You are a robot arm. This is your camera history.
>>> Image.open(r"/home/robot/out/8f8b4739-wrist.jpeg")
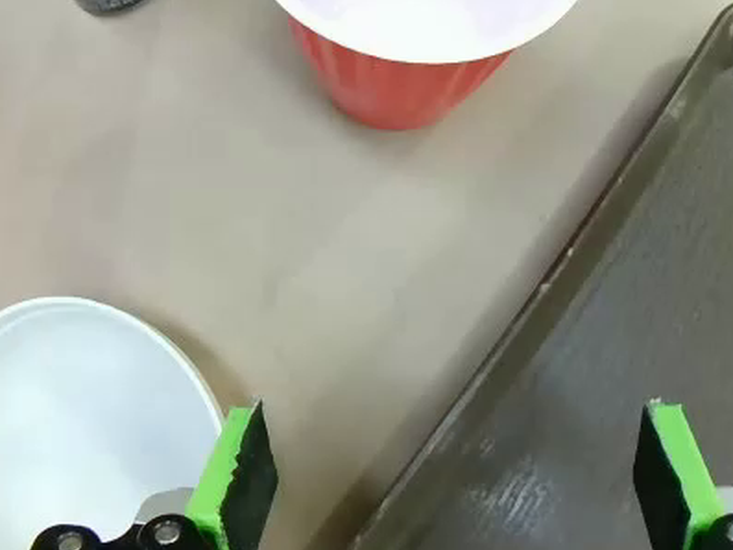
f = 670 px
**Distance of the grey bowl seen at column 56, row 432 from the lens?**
9.4 inches

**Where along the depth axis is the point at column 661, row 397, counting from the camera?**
9.6 inches

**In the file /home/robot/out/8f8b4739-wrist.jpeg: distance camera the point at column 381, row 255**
9.9 inches

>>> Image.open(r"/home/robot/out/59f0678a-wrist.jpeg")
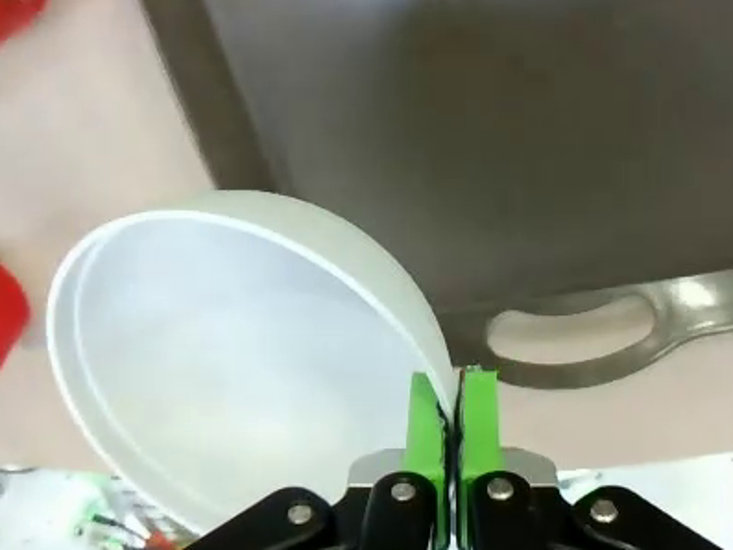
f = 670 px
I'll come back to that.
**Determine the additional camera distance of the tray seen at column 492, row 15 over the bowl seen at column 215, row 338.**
2.8 inches

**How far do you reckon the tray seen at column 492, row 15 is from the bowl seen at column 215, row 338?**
6.6 inches

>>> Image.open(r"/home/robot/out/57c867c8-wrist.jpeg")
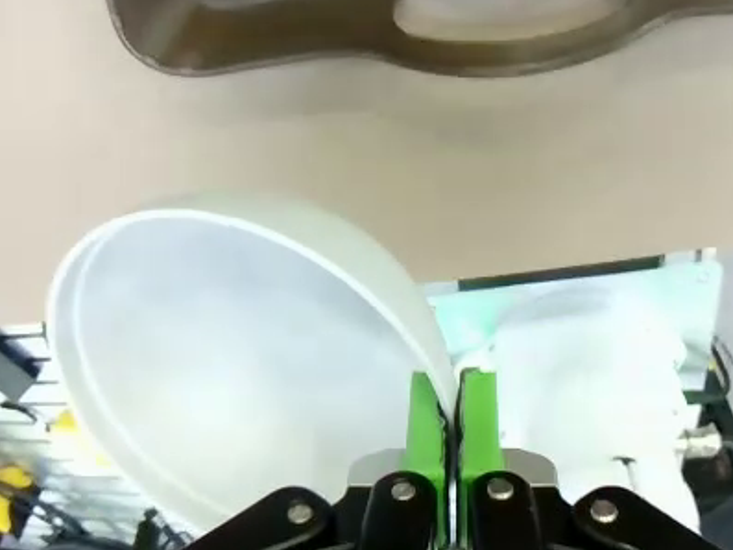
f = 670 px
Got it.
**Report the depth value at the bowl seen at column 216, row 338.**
7.1 inches

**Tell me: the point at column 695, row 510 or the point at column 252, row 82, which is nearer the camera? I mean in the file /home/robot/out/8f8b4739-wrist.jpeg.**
the point at column 695, row 510

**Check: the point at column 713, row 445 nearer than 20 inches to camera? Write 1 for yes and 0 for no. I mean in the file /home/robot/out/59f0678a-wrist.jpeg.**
1

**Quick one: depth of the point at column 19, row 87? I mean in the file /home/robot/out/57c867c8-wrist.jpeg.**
10.5 inches

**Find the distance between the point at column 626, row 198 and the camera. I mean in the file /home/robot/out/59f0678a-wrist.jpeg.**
11.1 inches

